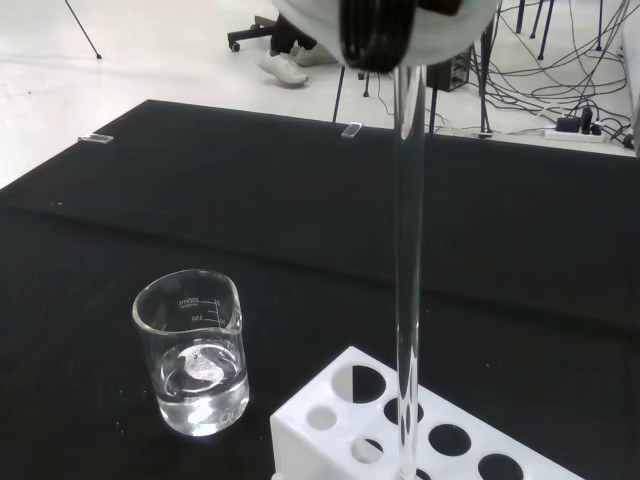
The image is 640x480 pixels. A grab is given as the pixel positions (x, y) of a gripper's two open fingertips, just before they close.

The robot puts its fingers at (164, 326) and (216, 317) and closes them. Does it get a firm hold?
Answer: No

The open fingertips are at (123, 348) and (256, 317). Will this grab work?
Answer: Yes

